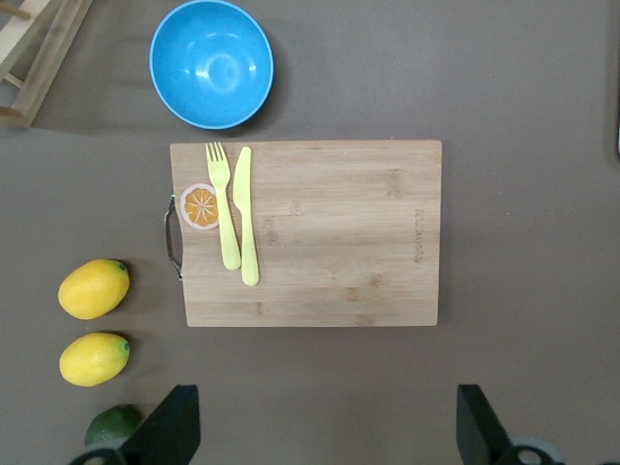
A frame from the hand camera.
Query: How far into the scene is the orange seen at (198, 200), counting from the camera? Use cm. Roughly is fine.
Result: 53
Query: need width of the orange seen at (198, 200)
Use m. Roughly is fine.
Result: 0.05
